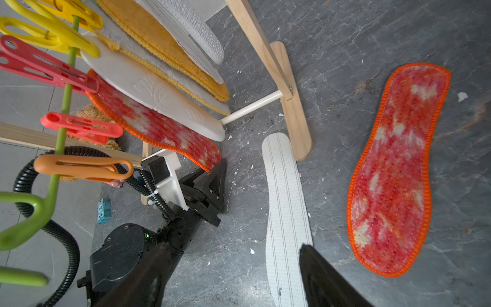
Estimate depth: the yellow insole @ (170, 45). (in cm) 24.1 centimeters
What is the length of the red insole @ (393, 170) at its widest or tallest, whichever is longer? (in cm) 24.8 centimeters
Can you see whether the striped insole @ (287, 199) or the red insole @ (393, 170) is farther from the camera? The striped insole
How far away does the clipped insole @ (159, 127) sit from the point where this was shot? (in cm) 20.1 centimeters
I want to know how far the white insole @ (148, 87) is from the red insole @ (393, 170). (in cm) 30.5 centimeters
